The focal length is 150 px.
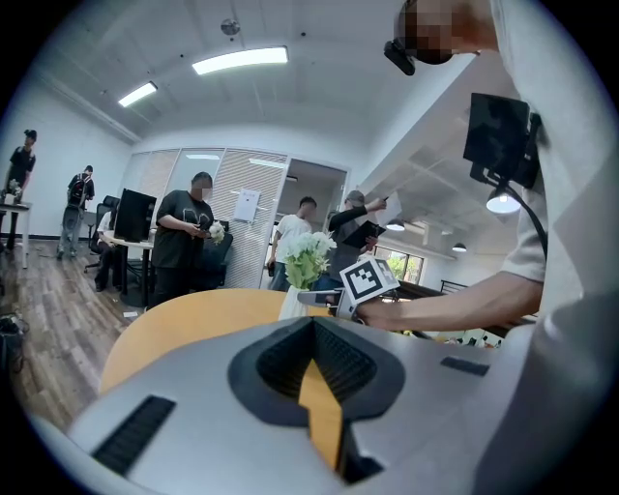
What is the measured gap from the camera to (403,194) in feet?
10.547

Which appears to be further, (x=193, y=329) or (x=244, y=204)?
(x=244, y=204)

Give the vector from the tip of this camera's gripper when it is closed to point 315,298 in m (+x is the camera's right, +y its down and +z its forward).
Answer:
(0.008, 0.059, 0.201)

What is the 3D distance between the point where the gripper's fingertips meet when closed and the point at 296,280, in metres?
0.235

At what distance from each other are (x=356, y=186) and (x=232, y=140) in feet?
6.390

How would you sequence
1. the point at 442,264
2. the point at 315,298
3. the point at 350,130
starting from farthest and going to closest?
the point at 442,264 → the point at 350,130 → the point at 315,298

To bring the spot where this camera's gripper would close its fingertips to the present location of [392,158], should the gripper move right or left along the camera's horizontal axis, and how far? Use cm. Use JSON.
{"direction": "right", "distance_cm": 76.6}

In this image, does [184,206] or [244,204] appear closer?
[184,206]

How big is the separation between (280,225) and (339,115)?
1879mm

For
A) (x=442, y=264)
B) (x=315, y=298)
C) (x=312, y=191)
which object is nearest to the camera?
(x=315, y=298)

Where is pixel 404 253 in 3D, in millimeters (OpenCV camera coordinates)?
(3170, 211, 4311)

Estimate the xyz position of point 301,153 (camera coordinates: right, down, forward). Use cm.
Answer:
(-9.8, -129.2, 179.8)

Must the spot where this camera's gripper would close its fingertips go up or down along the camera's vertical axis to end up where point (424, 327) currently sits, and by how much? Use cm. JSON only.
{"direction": "down", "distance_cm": 9.3}

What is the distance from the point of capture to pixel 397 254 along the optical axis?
434.0 cm

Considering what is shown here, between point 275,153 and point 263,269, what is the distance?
1598mm

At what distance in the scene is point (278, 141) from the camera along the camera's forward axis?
178.6 cm

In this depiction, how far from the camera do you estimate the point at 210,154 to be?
68.84 inches

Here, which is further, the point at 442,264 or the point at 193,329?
the point at 442,264

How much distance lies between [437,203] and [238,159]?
4.495 m

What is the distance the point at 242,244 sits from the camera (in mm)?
1818

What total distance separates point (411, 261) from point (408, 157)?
4.402 meters

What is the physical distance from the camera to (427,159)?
1891mm

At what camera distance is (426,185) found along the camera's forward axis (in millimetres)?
2534

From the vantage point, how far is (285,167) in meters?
1.825

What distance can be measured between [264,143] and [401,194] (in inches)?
131.25

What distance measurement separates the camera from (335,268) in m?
1.170

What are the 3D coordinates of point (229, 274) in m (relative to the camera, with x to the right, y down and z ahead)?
(-1.056, 0.359, 1.809)
